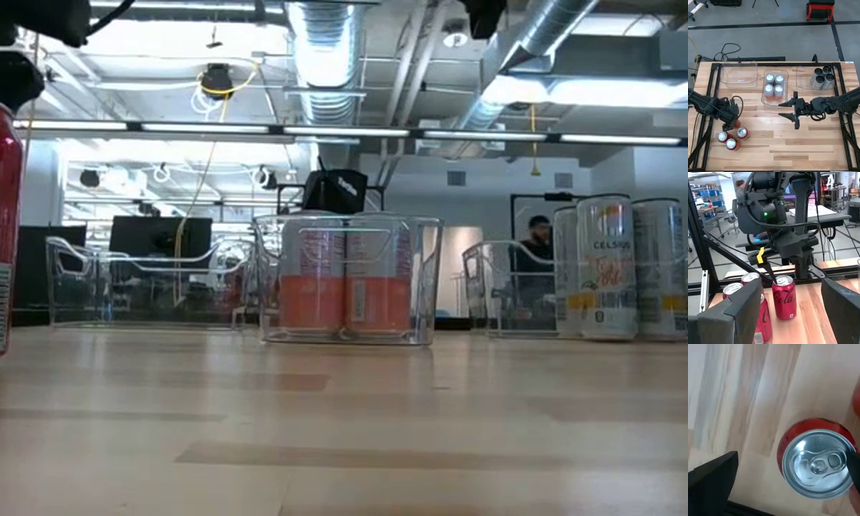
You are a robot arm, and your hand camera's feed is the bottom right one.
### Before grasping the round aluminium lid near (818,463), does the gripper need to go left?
Nope

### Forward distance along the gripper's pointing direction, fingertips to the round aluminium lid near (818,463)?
Around 10 mm forward.

